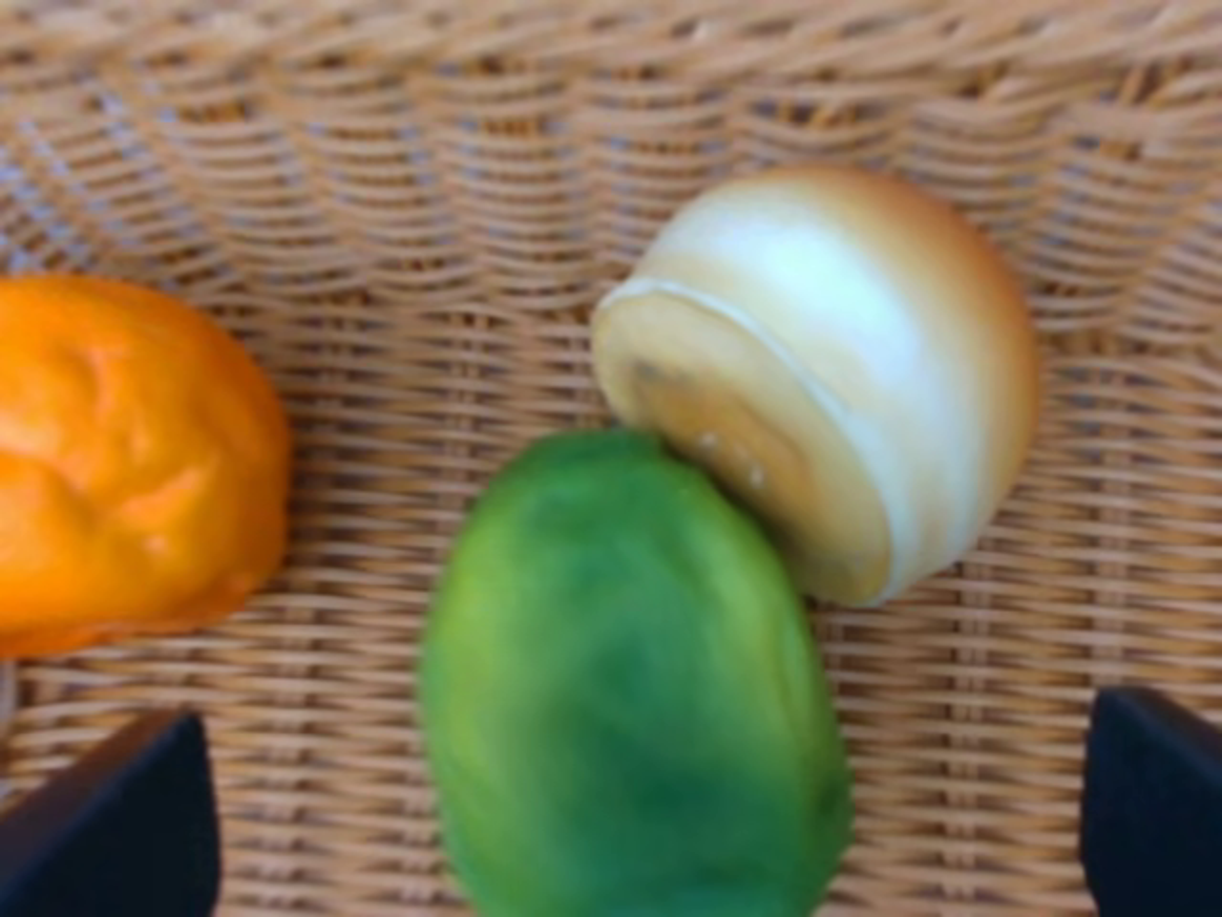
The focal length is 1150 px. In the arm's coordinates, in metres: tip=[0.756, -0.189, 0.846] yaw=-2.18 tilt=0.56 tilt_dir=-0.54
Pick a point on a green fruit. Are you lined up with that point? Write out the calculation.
Green fruit: pixel (631, 707)
Spot straight below the gripper: (653, 737)
Offset right in the image: about -0.003 m
Offset up in the image: about 0.004 m
Image right, in the arm's axes = (cos(yaw), sin(yaw)) = (cos(-2.18), sin(-2.18)) = (-0.572, -0.820)
Image up, in the arm's axes = (-sin(yaw), cos(yaw)) = (0.820, -0.572)
Move = offset right * image right + offset up * image up = -0.003 * (-0.572, -0.820) + 0.004 * (0.820, -0.572) = (0.005, 0.000) m
Goal = tip + move = (0.756, -0.189) + (0.005, 0.000) = (0.761, -0.189) m
Distance to move = sqrt(0.005^2 + 0.000^2) = 0.005 m
Lined up (within 0.02 m)? 0.005 < 0.02, so yes
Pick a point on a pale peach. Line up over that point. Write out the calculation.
Pale peach: pixel (841, 365)
Spot straight below the gripper: (653, 737)
Offset right in the image: about 0.027 m
Offset up in the image: about 0.051 m
Image right, in the arm's axes = (cos(yaw), sin(yaw)) = (cos(-2.18), sin(-2.18)) = (-0.572, -0.820)
Image up, in the arm's axes = (-sin(yaw), cos(yaw)) = (0.820, -0.572)
Move = offset right * image right + offset up * image up = 0.027 * (-0.572, -0.820) + 0.051 * (0.820, -0.572) = (0.026, -0.051) m
Goal = tip + move = (0.756, -0.189) + (0.026, -0.051) = (0.782, -0.240) m
Distance to move = sqrt(0.026^2 + (-0.051)^2) = 0.057 m
Lined up already (within 0.02 m)? 0.057 >= 0.02, so no
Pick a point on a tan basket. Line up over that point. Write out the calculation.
Tan basket: pixel (382, 113)
Spot straight below the gripper: (653, 737)
Offset right in the image: about -0.043 m
Offset up in the image: about 0.099 m
Image right, in the arm's axes = (cos(yaw), sin(yaw)) = (cos(-2.18), sin(-2.18)) = (-0.572, -0.820)
Image up, in the arm's axes = (-sin(yaw), cos(yaw)) = (0.820, -0.572)
Move = offset right * image right + offset up * image up = -0.043 * (-0.572, -0.820) + 0.099 * (0.820, -0.572) = (0.106, -0.021) m
Goal = tip + move = (0.756, -0.189) + (0.106, -0.021) = (0.862, -0.210) m
Distance to move = sqrt(0.106^2 + (-0.021)^2) = 0.108 m
Lined up already (within 0.02 m)? 0.108 >= 0.02, so no
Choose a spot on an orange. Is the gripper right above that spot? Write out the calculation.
Orange: pixel (125, 459)
Spot straight below the gripper: (653, 737)
Offset right in the image: about -0.074 m
Offset up in the image: about 0.038 m
Image right, in the arm's axes = (cos(yaw), sin(yaw)) = (cos(-2.18), sin(-2.18)) = (-0.572, -0.820)
Image up, in the arm's axes = (-sin(yaw), cos(yaw)) = (0.820, -0.572)
Move = offset right * image right + offset up * image up = -0.074 * (-0.572, -0.820) + 0.038 * (0.820, -0.572) = (0.073, 0.039) m
Goal = tip + move = (0.756, -0.189) + (0.073, 0.039) = (0.829, -0.150) m
Distance to move = sqrt(0.073^2 + 0.039^2) = 0.083 m
Lined up (within 0.02 m)? 0.083 >= 0.02, so no
